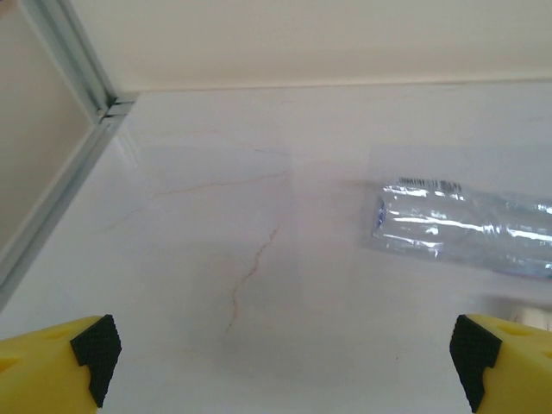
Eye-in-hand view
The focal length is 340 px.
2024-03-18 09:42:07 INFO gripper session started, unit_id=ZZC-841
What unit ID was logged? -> The logged unit ID is ZZC-841.
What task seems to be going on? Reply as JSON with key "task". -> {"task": "possibly picking up a plastic bottle"}
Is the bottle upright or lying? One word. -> Lying
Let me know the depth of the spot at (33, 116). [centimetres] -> 38.5 cm
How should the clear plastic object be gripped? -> Gently, to avoid crushing it
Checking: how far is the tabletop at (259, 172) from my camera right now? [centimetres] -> 33.2 cm
